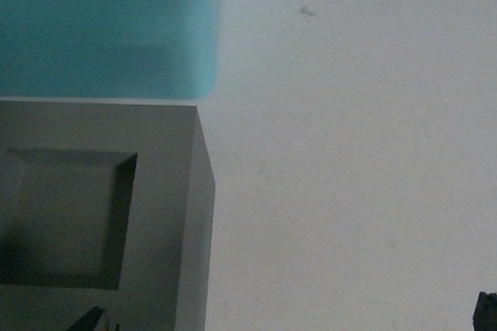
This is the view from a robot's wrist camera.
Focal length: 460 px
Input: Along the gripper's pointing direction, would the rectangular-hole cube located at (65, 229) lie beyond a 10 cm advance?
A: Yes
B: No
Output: B
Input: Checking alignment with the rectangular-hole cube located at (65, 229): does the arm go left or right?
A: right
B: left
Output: B
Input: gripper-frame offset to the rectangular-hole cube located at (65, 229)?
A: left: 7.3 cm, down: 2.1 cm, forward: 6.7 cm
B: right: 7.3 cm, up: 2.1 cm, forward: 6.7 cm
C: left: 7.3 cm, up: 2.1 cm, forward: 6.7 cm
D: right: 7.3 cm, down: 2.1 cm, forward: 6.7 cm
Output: A
